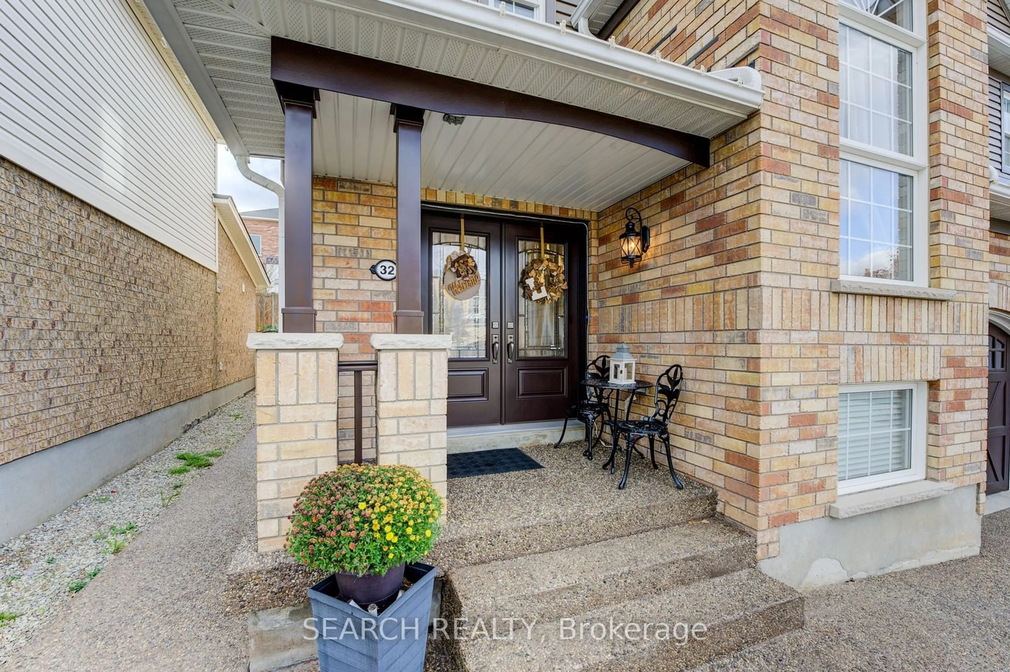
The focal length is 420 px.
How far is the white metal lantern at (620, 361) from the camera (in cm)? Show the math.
Edges: (623, 343), (621, 384)
True span ≈ 32.4 cm
Span in pixels = √((623 - 621)² + (384 - 343)²) = 41 px
Depth = focal length · true span / span in pixels = 420 · 32.4 / 41 = 331.9 cm
